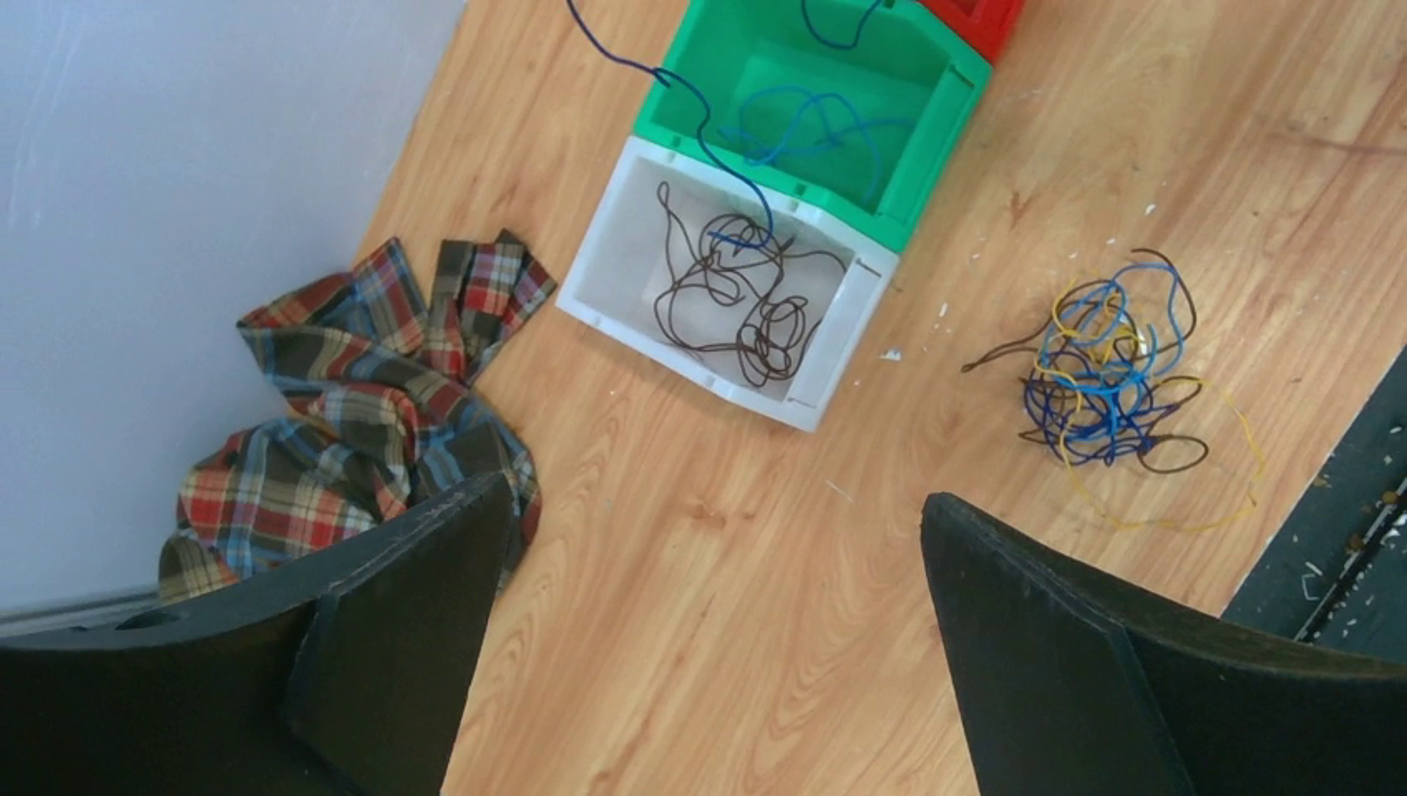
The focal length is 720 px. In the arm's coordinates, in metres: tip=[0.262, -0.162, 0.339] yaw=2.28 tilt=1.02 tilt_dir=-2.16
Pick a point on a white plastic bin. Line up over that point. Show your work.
White plastic bin: at (618, 281)
Where the gripper would land: (934, 481)
Gap right in the image: about -0.205 m
Gap up in the image: about 0.136 m
Image right, in the arm's axes = (cos(yaw), sin(yaw)) = (cos(2.28), sin(2.28)) = (-0.651, 0.759)
Image up, in the arm's axes = (-sin(yaw), cos(yaw)) = (-0.759, -0.651)
Move = gap right * image right + gap up * image up = -0.205 * (-0.651, 0.759) + 0.136 * (-0.759, -0.651) = (0.030, -0.244) m
New position = tip + move = (0.262, -0.162) + (0.030, -0.244) = (0.292, -0.406) m
Distance to move = sqrt(0.030^2 + (-0.244)^2) = 0.246 m
Lined up before the move (within 0.02 m)? 0.246 >= 0.02, so no
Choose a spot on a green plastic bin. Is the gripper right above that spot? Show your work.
Green plastic bin: at (745, 50)
Where the gripper would land: (934, 481)
Gap right in the image: about -0.120 m
Gap up in the image: about 0.298 m
Image right, in the arm's axes = (cos(yaw), sin(yaw)) = (cos(2.28), sin(2.28)) = (-0.651, 0.759)
Image up, in the arm's axes = (-sin(yaw), cos(yaw)) = (-0.759, -0.651)
Move = gap right * image right + gap up * image up = -0.120 * (-0.651, 0.759) + 0.298 * (-0.759, -0.651) = (-0.148, -0.285) m
New position = tip + move = (0.262, -0.162) + (-0.148, -0.285) = (0.114, -0.447) m
Distance to move = sqrt((-0.148)^2 + (-0.285)^2) = 0.321 m
Lined up (within 0.02 m)? 0.321 >= 0.02, so no
